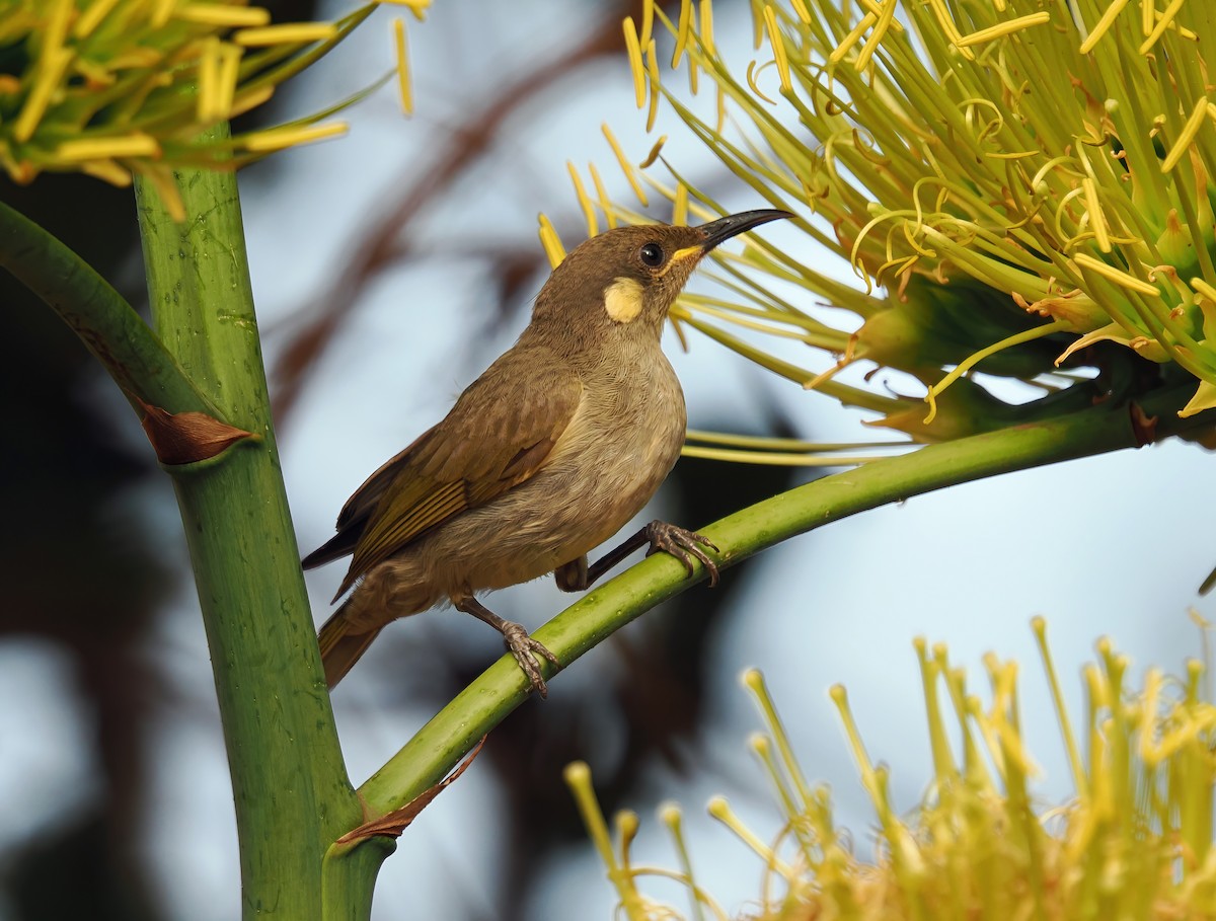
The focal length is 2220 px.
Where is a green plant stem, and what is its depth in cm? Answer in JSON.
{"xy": [736, 548], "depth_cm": 43.9}
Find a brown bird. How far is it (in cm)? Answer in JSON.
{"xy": [534, 455], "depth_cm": 56.6}
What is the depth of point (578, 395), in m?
0.576
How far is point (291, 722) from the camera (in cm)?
40.6
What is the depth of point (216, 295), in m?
0.421
